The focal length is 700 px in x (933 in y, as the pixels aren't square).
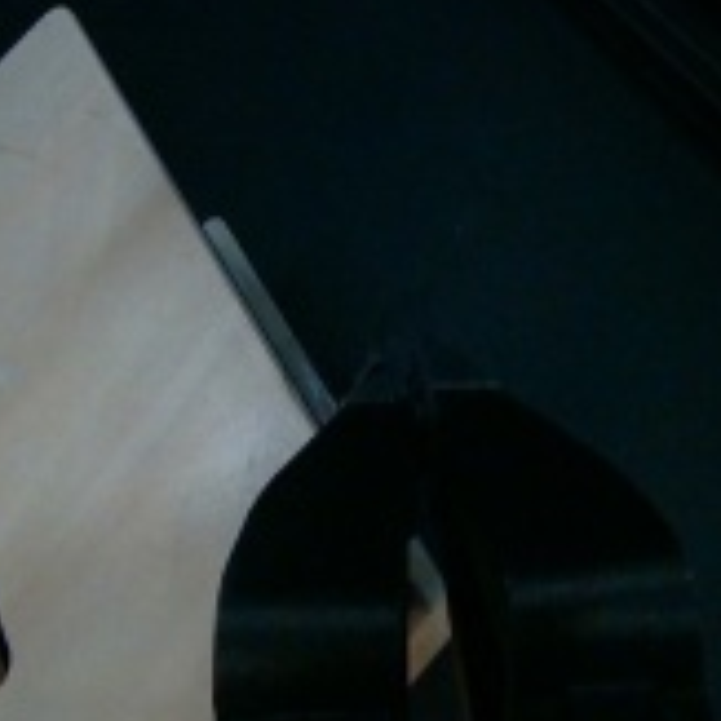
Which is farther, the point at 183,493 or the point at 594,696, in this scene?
the point at 183,493

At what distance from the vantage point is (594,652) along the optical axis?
0.072m

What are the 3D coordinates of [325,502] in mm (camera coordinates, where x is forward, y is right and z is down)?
(88, -4, 13)

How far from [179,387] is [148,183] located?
37 millimetres

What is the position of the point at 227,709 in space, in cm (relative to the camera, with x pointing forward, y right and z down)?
(7.4, -1.4, 2.7)

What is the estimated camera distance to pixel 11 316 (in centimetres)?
15.4

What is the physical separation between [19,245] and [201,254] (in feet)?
0.148

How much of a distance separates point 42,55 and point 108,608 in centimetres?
10.1

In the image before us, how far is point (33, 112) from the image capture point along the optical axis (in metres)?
0.164

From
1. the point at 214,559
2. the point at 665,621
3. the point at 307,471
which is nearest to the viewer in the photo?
the point at 665,621

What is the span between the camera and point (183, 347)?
0.142 metres

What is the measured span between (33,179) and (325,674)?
0.125m

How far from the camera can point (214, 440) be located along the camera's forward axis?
0.136 m

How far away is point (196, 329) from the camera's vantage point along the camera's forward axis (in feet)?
0.466

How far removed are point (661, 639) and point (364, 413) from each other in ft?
0.164

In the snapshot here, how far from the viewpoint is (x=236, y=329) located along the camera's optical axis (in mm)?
140

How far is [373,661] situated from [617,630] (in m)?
0.025

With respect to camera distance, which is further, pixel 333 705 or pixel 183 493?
pixel 183 493

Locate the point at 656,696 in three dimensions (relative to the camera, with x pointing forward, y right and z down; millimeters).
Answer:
(72, 31, 26)

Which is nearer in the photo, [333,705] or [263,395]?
[333,705]

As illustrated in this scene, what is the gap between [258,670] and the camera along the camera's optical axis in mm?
73

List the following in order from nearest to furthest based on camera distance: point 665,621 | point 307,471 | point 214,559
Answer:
1. point 665,621
2. point 307,471
3. point 214,559

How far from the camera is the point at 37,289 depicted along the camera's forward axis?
0.503 feet
